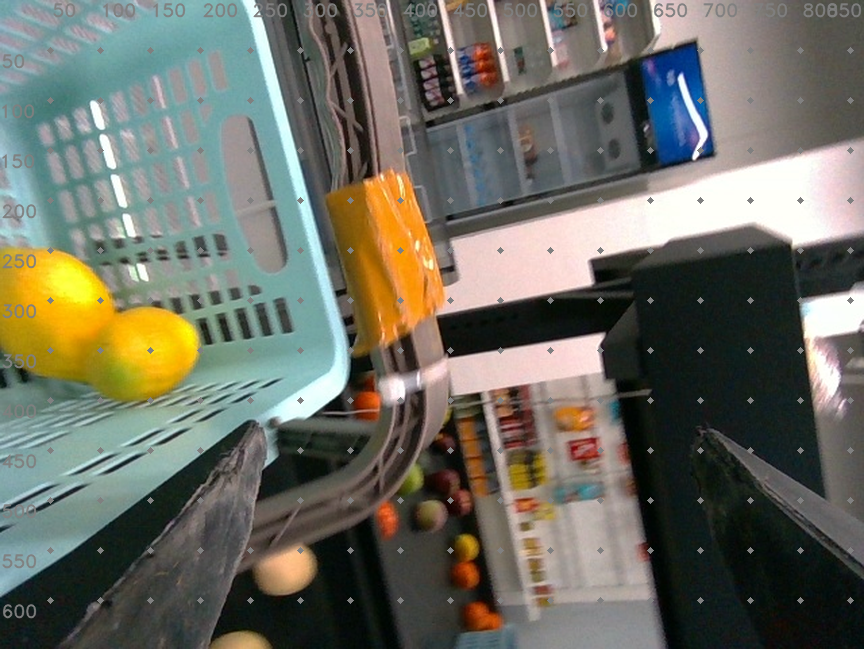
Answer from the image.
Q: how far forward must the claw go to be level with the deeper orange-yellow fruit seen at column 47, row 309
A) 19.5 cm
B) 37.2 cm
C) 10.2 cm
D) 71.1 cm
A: A
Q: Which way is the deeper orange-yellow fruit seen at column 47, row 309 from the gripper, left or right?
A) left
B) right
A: A
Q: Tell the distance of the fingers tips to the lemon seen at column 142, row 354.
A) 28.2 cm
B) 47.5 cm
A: A
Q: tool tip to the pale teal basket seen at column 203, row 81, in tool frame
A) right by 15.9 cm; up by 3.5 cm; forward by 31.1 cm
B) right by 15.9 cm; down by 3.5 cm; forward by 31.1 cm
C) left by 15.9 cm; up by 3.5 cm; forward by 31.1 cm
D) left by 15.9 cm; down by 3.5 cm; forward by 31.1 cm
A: C
